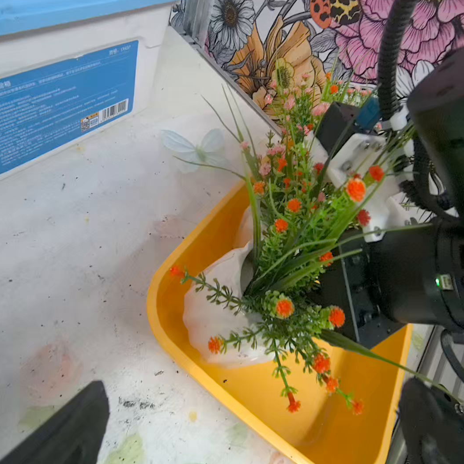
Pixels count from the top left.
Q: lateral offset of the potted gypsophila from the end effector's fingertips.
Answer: Left 0.1 centimeters.
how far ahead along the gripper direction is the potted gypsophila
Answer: 8.7 centimeters.
